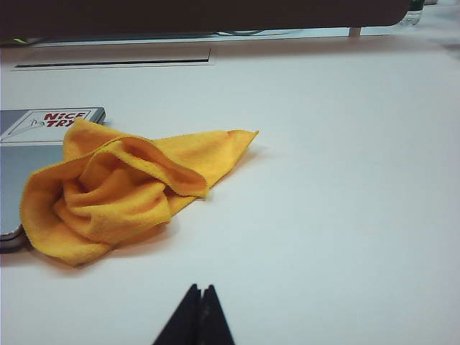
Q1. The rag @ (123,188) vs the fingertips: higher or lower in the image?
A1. higher

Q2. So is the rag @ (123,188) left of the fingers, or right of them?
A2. left

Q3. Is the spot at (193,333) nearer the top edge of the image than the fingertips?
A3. no

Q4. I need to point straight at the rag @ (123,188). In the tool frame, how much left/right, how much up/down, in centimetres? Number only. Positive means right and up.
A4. -9.2, -8.1

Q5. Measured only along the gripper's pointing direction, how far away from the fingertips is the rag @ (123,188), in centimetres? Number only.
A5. 17.2

